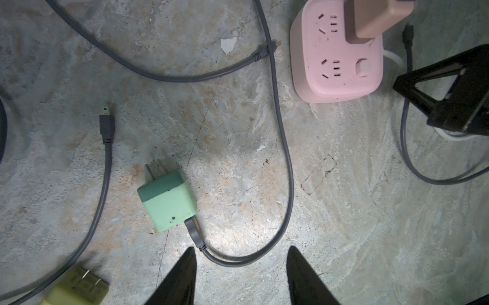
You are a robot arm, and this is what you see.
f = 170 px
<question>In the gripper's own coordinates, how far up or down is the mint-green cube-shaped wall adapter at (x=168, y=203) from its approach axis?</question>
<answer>Down 0.022 m.</answer>
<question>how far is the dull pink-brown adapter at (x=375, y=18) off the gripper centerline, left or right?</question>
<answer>Right 0.117 m.</answer>
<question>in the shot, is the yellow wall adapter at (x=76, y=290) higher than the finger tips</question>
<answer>No.</answer>
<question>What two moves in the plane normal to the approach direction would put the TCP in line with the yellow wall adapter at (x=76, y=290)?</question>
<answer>Left 0.150 m and down 0.085 m.</answer>
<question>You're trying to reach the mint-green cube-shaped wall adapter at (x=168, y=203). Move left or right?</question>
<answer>Left.</answer>
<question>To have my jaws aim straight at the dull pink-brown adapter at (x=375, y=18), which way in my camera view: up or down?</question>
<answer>Up.</answer>
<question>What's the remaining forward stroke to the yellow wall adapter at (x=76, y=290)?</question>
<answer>Roughly 0.025 m.</answer>
